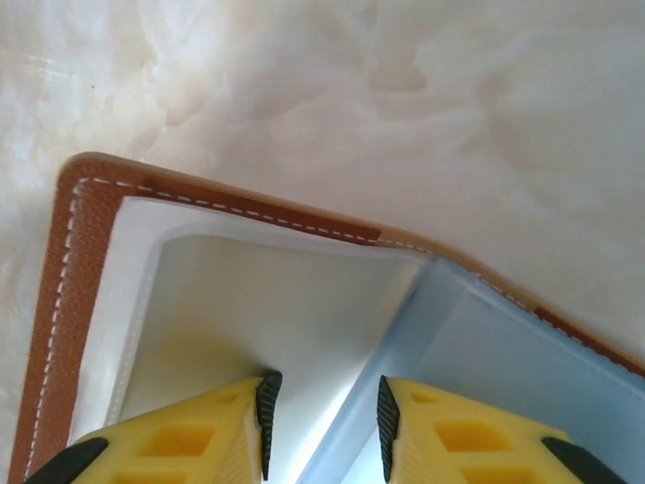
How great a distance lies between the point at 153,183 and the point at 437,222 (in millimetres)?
64

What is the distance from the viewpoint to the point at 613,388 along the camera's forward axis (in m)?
0.08

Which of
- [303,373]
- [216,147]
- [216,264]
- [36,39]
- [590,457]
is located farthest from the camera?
[36,39]

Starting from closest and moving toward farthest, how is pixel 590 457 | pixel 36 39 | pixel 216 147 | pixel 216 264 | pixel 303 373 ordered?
pixel 590 457 → pixel 216 264 → pixel 303 373 → pixel 216 147 → pixel 36 39

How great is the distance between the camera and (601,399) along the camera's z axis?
3.37 inches

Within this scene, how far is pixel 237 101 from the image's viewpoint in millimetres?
119

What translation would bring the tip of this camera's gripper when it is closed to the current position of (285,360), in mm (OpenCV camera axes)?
(-10, -7, 6)

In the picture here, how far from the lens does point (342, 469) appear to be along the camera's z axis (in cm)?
11.9

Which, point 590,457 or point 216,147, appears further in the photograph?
point 216,147

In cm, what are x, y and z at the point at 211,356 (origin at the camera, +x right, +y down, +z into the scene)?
(-2.5, 2.4, 8.8)

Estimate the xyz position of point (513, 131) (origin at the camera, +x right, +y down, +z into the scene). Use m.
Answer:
(0.042, -0.025, 0.086)

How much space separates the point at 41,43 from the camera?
160 millimetres

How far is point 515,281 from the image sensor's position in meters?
0.09

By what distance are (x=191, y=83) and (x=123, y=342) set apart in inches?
3.42

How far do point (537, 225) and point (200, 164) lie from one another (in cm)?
10.0

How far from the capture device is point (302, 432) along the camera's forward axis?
11.6cm

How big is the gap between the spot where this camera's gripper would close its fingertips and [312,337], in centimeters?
1.4

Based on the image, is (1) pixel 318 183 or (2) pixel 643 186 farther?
(1) pixel 318 183

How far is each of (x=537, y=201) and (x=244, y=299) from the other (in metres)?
0.07

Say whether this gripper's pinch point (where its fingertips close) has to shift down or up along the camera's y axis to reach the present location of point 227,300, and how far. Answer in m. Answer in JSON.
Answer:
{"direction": "up", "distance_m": 0.024}

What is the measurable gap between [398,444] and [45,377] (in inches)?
2.73

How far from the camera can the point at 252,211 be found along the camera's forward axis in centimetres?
7.8

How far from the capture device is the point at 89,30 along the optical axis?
0.14m

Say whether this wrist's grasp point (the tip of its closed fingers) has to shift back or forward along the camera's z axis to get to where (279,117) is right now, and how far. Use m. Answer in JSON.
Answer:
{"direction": "forward", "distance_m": 0.020}

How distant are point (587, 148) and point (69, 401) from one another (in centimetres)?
11.6

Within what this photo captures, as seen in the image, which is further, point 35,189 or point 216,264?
point 35,189

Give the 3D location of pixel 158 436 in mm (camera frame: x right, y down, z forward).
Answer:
(-29, 33, 69)
